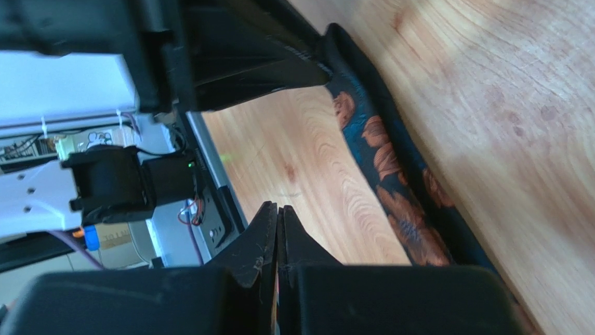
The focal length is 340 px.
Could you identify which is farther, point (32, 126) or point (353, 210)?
point (32, 126)

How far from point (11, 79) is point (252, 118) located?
21.46 inches

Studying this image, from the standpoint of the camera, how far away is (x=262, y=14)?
0.490 ft

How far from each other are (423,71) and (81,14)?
0.149 m

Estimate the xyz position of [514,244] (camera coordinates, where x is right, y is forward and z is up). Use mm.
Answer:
(91, 144, -32)

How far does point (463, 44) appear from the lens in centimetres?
14.5

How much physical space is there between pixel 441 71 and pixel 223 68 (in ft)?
0.337

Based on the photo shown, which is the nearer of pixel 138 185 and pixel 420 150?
pixel 420 150

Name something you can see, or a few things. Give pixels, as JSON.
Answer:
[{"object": "tie", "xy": [389, 187]}]

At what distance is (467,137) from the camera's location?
0.152 m

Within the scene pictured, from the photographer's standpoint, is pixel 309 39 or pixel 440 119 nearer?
pixel 440 119

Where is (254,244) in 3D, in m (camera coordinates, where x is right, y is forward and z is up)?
(-0.012, 0.093, -0.022)

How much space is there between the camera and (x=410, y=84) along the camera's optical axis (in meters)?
0.169

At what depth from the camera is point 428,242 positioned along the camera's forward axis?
0.528 ft

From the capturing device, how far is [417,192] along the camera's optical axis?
0.172 metres

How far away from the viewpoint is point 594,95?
11.5 cm

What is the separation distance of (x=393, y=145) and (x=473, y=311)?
148 mm

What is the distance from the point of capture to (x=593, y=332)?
0.422ft
